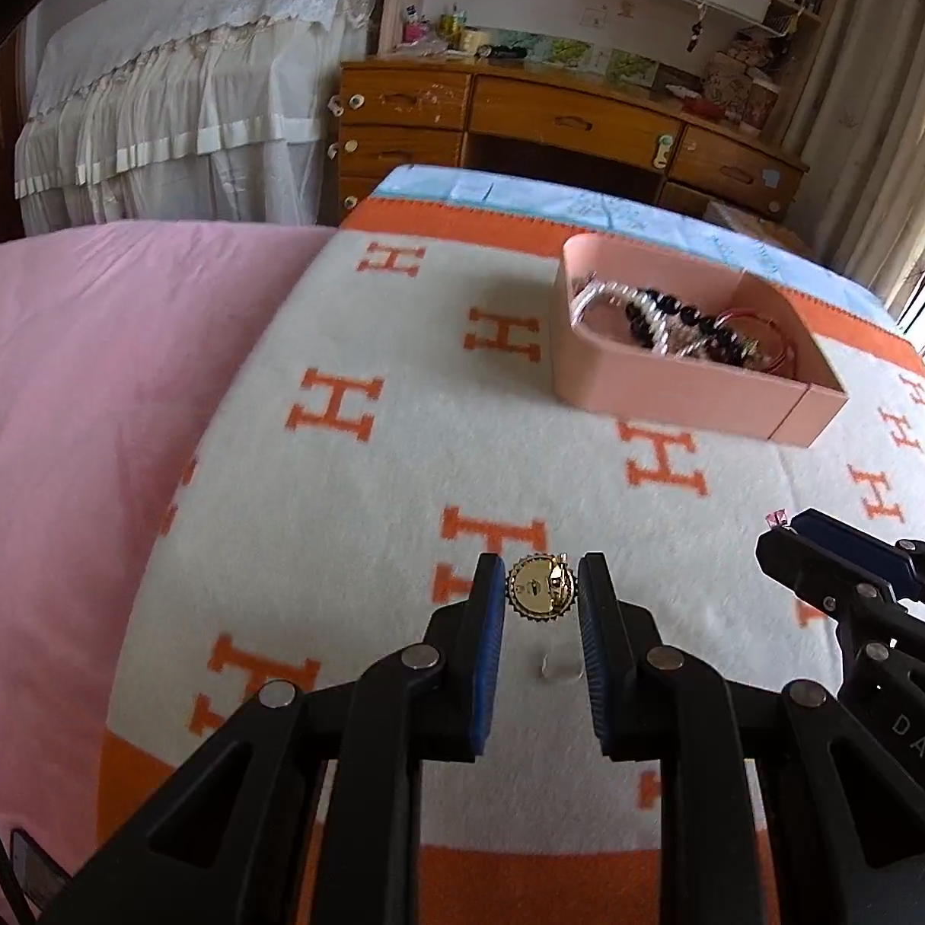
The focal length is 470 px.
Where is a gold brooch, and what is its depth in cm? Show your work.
Position in the image: (542, 586)
Edge pixels: (541, 554), (541, 620)
Apparent size = 620 - 554 = 66 px
True size ≈ 1.8 cm
Depth = focal length · true size / apparent size = 470 · 1.8 / 66 = 12.8 cm
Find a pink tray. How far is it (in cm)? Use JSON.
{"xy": [601, 373], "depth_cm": 23.2}
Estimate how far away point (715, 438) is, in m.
0.261
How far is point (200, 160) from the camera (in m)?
0.830
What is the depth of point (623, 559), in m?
0.202
